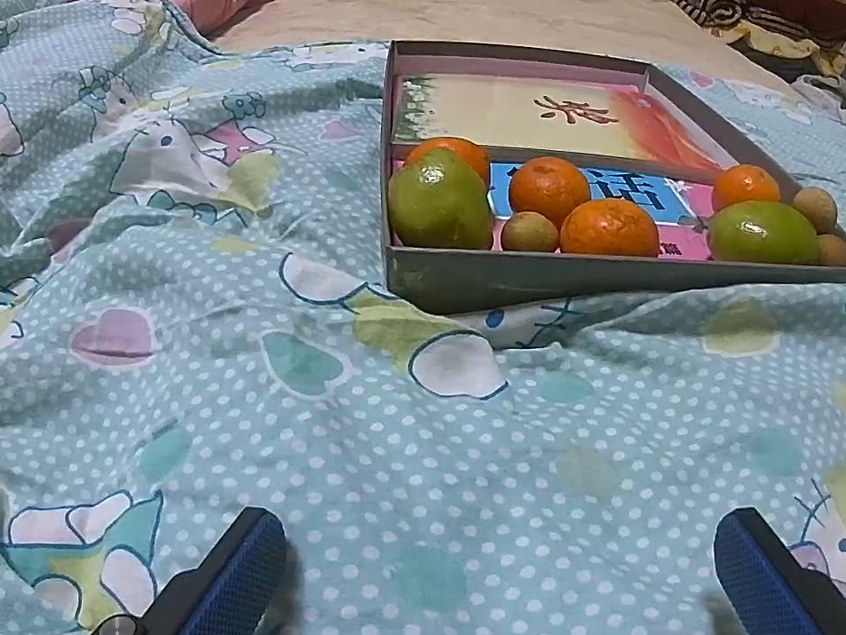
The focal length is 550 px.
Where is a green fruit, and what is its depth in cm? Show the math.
Location: (438, 203)
Opposite edges: (387, 199), (487, 199)
Size in the image = 487 - 387 = 100 px
Actual size ≈ 3.7 cm
Distance from the camera = focal length * actual size / size in the image = 550 * 3.7 / 100 = 20.4 cm
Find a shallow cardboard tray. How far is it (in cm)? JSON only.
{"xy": [438, 280], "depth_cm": 18.3}
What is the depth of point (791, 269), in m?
0.20
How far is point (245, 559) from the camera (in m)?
0.09
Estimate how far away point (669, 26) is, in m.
0.81
